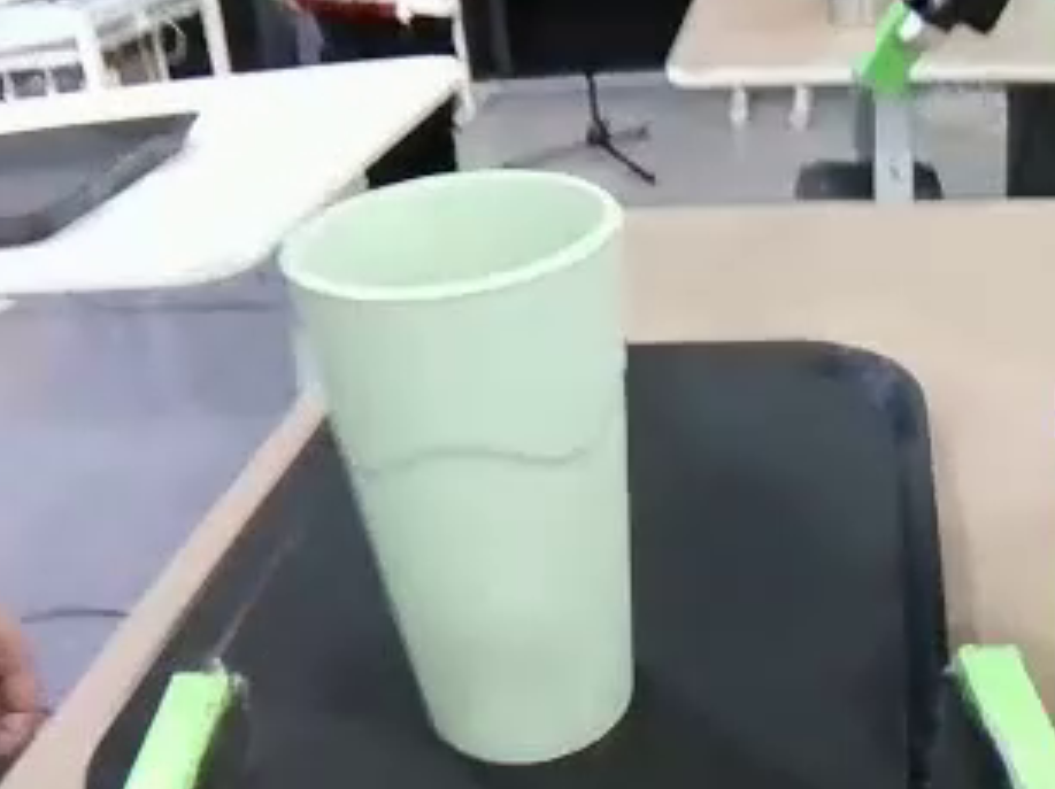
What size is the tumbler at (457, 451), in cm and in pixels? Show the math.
Real span ≈ 17.1 cm
Edge pixels: (450, 177), (465, 752)
Span in pixels = √((465 − 450)² + (752 − 177)²) = 575 px
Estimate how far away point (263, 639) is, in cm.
42.9
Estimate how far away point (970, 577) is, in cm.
42.5
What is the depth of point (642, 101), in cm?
450.8
